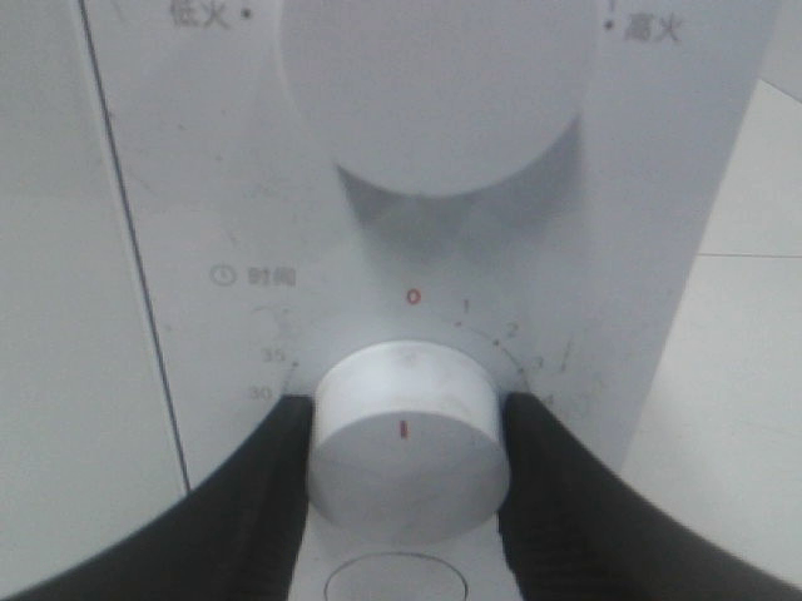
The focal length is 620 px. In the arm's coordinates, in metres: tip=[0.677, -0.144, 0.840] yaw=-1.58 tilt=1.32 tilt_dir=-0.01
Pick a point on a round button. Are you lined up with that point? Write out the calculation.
Round button: pixel (395, 582)
Spot straight below the gripper: (401, 438)
Gap right in the image ≈ 0.000 m
Gap up in the image ≈ 0.002 m
Image right, in the arm's axes = (cos(yaw), sin(yaw)) = (cos(-1.58), sin(-1.58)) = (-0.009, -1.000)
Image up, in the arm's axes = (-sin(yaw), cos(yaw)) = (1.000, -0.009)
Move = gap right * image right + gap up * image up = 0.000 * (-0.009, -1.000) + 0.002 * (1.000, -0.009) = (0.002, 0.000) m
Goal = tip + move = (0.677, -0.144) + (0.002, 0.000) = (0.679, -0.144) m
Length of the move = sqrt(0.002^2 + 0.000^2) = 0.002 m
Lined up (within 0.02 m)? 0.002 < 0.02, so yes
